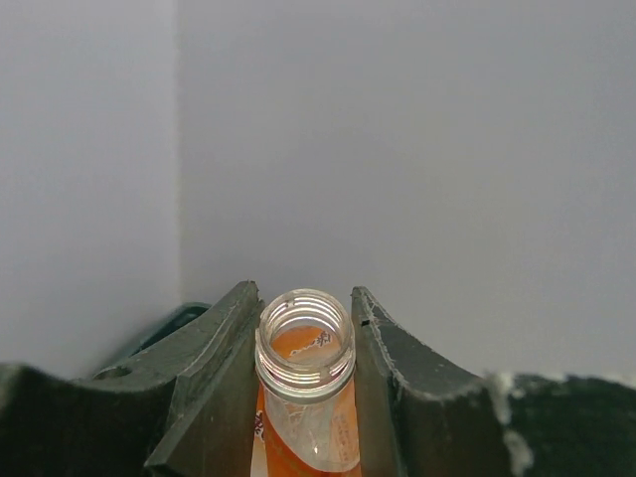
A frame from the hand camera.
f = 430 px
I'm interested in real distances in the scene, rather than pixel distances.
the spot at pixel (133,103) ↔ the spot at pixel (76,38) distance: 107 mm
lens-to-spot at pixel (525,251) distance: 556 mm
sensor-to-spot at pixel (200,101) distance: 588 mm
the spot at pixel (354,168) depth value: 572 mm
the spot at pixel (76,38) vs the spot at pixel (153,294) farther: the spot at pixel (153,294)
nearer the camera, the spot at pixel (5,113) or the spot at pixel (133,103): the spot at pixel (5,113)
